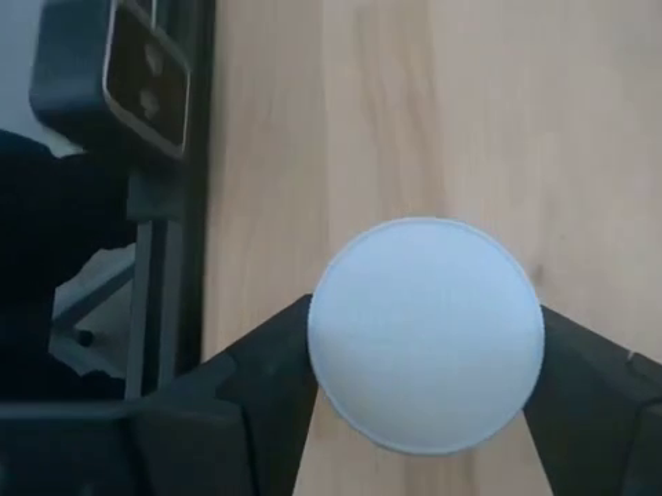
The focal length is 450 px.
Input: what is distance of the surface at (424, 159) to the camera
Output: 17.7 cm
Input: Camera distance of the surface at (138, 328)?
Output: 17.7 cm
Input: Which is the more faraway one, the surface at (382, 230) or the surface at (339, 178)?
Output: the surface at (339, 178)
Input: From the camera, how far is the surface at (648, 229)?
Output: 15.5 cm
